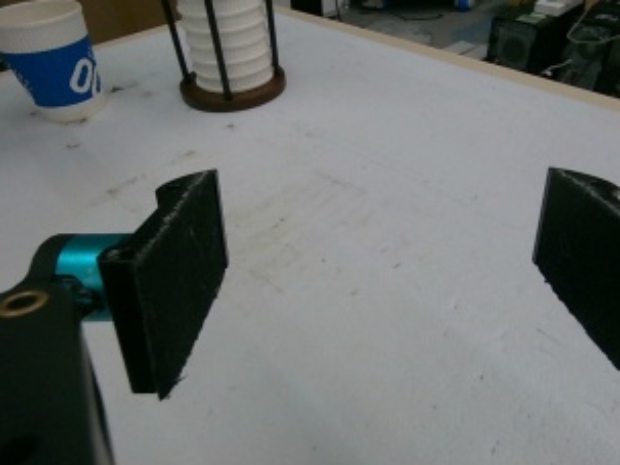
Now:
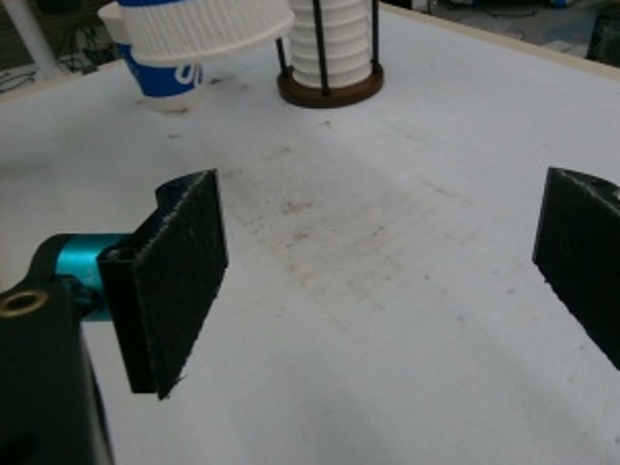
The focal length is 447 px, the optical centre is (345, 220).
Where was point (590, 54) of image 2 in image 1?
[489, 53]
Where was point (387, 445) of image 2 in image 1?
[287, 409]
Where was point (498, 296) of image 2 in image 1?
[386, 270]
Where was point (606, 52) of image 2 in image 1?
[503, 51]
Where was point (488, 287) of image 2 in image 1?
[377, 264]
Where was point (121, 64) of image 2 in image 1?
[9, 74]
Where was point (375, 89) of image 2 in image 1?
[277, 91]
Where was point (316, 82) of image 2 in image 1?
[218, 87]
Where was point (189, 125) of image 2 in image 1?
[89, 135]
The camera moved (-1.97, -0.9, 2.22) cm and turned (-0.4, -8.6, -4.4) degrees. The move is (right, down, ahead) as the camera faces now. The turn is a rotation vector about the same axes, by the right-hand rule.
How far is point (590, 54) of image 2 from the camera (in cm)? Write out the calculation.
In image 1: (489, 53)
Lens distortion: small
Without the rotation = (489, 53) rotated by (0.4, 8.6, 4.4) degrees = (582, 53)
Disparity in x = 582 - 590 = -8 px, too small to triangulate
Depth by eye ≈ 157.3 cm
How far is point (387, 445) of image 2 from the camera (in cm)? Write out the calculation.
In image 1: (287, 409)
Lens distortion: small
Without the rotation = (287, 409) rotated by (0.4, 8.6, 4.4) degrees = (340, 401)
Disparity in x = 340 - 387 = -47 px
Pixels from centre = 340 - 345 = -5 px
Depth = (focal length × move right - pixels from centre × move ahead) / disparity = (447 × (-1.97) - (-5) × 2.22) / (-47) = (-880.59 - (-11.1)) / (-47) = -869.49 / (-47) = 18.5 cm
